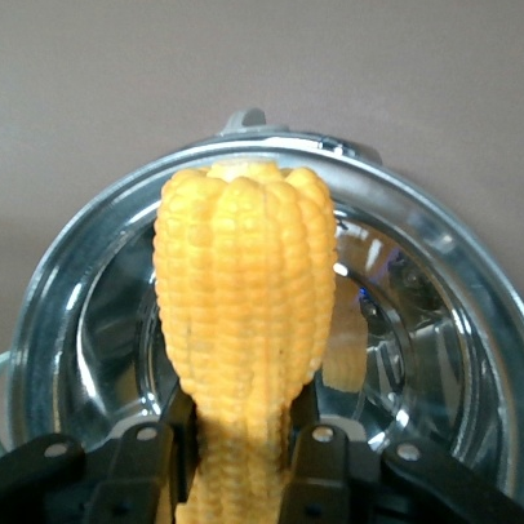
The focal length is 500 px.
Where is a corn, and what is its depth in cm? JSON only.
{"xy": [244, 240], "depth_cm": 11.2}
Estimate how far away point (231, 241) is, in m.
0.112
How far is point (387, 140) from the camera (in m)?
0.323
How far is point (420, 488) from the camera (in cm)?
9.8
